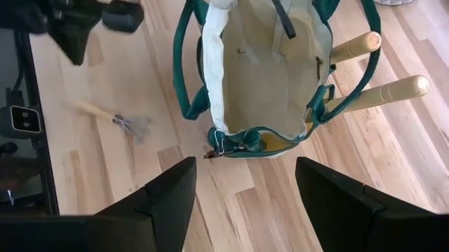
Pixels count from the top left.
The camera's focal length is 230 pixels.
For alignment with the bag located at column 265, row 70, is a rightward move of the end effector required? (yes/no) -> Yes
Distance, please: fingertips to the wooden handle located at column 362, row 45. Give it in millimetres. -> ~159 millimeters
what's the forward distance to the bag from the fingertips along the approach axis
Give it in millimetres. -> ~288 millimeters
